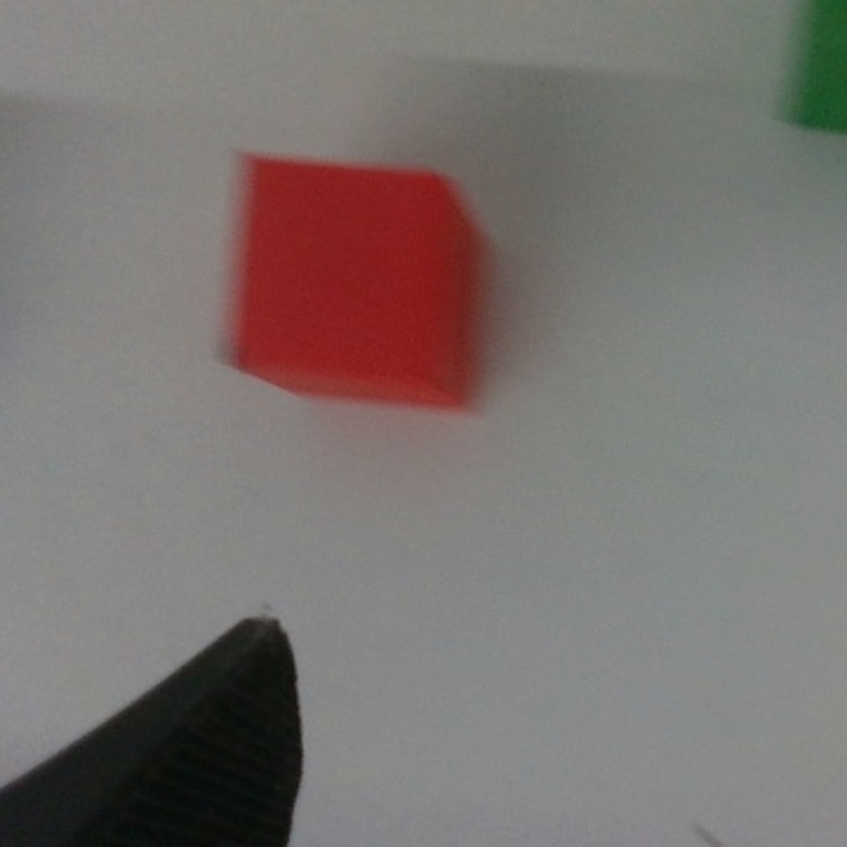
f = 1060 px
> how much left or right till im lined up with the red cube located at 354,278
Left: 0.053 m.
> Would the gripper still be short of the red cube located at 354,278 after advancing 0.06 m in the direction it points?
Yes.
